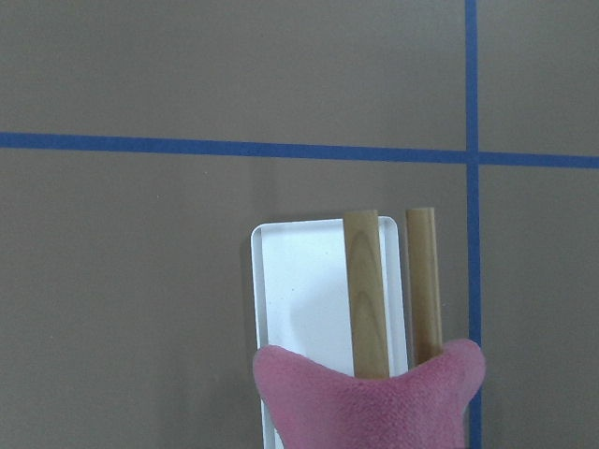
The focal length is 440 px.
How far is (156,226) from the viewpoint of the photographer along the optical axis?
29.4 centimetres

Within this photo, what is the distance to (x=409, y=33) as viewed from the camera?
13.05 inches

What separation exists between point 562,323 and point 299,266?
22.2cm

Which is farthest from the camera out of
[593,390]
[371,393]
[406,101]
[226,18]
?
[593,390]

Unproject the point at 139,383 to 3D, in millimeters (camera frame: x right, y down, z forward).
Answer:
(-106, 104, 289)

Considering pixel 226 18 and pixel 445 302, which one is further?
pixel 445 302

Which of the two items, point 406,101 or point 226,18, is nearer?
point 226,18

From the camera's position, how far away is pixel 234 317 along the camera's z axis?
0.30 meters

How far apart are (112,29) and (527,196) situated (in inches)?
12.99

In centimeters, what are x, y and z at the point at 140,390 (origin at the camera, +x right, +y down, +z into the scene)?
(-10.6, 10.9, 28.9)

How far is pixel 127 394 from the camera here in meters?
0.29

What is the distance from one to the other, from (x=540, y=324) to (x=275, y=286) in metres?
0.21

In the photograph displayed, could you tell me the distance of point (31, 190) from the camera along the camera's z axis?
0.28 m

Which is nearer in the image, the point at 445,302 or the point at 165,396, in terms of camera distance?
the point at 165,396

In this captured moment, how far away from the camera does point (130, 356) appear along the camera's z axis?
0.29 meters

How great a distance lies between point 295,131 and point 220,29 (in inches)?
3.45

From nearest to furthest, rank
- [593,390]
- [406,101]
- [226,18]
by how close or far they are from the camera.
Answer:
[226,18], [406,101], [593,390]

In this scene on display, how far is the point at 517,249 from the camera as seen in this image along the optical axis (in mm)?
344

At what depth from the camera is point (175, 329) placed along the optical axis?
0.29 metres

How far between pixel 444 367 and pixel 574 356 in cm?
22.4

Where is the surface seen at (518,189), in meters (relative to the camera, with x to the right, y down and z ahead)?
(0.173, -0.030, 0.345)

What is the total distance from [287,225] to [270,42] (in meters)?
0.13

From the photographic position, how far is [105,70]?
0.29m
